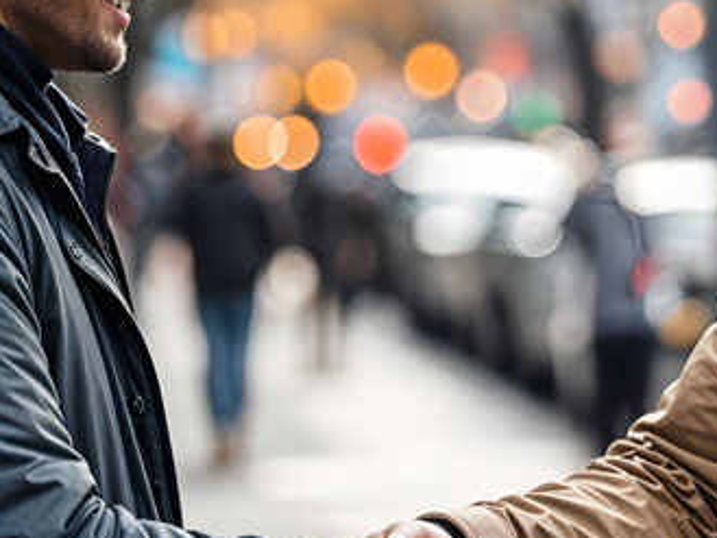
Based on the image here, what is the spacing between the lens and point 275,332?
2755 centimetres

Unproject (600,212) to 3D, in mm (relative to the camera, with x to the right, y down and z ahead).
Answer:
(1311, -307, 13514)

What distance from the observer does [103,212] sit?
2.97m

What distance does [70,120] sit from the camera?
9.73 feet

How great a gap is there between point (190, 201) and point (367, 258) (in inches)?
382

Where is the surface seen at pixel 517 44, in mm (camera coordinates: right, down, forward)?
(4687, -6618, 73557)

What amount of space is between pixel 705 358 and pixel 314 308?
19.4m

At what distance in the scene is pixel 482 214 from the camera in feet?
74.9

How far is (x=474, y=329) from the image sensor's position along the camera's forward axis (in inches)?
913

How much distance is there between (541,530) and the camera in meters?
3.31

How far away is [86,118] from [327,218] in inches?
781

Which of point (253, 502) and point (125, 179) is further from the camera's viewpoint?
point (125, 179)

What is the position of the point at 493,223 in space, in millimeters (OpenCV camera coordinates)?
(1190, -403, 21997)

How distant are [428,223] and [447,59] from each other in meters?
52.9

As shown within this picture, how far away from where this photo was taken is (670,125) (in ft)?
137

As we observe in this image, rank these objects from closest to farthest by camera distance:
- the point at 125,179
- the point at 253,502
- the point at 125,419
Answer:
the point at 125,419, the point at 253,502, the point at 125,179

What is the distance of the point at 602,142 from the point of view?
101ft

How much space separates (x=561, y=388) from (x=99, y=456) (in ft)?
52.0

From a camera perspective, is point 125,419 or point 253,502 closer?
point 125,419

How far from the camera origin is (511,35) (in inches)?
3049

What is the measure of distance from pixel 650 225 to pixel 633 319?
4.28 metres

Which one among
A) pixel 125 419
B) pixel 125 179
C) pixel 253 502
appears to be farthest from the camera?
pixel 125 179
